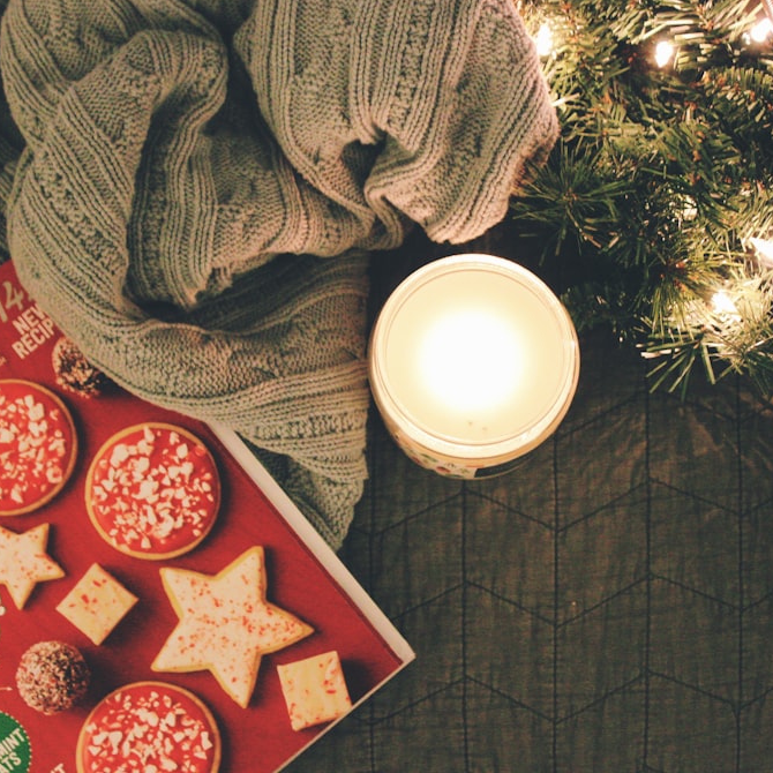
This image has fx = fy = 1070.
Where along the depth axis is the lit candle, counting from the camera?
0.465 m from the camera.
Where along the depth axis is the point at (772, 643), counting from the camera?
0.507 m from the camera.
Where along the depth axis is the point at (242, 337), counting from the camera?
0.461 m from the camera.
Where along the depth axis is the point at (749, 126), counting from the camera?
0.414 m from the camera.
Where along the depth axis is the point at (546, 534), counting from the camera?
0.510 m from the camera.
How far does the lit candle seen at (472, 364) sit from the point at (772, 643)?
roughly 0.199 m
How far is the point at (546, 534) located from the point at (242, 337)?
About 0.171 m.
